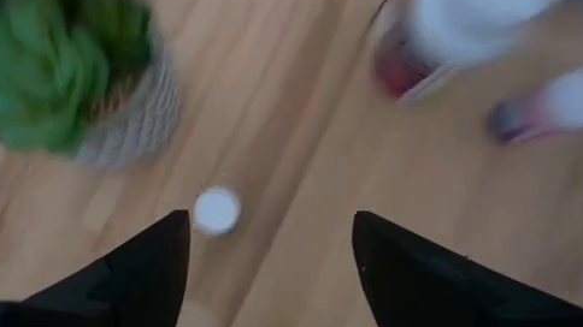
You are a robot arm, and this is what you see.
the small white bottle located at (216, 209) left/right from fingers (cm) ... left by 3
the small white bottle located at (216, 209) approach-axis distance ahead of gripper (cm) ... 17
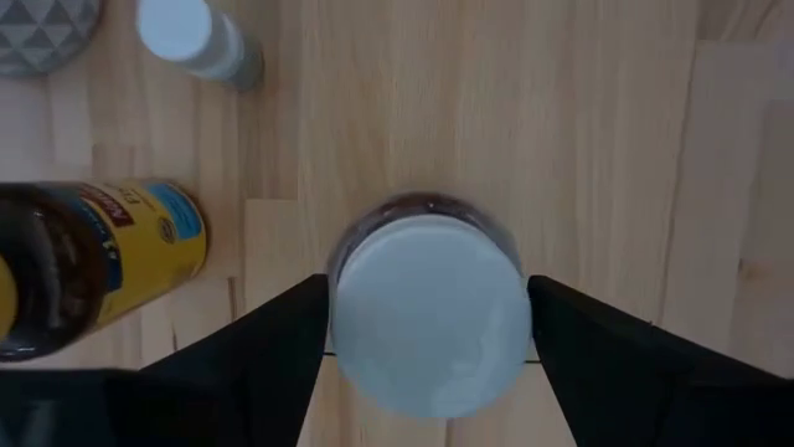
the small white bottle located at (199, 36) left/right from fingers (cm) ... left by 10
the small white bottle located at (199, 36) approach-axis distance ahead of gripper (cm) ... 10
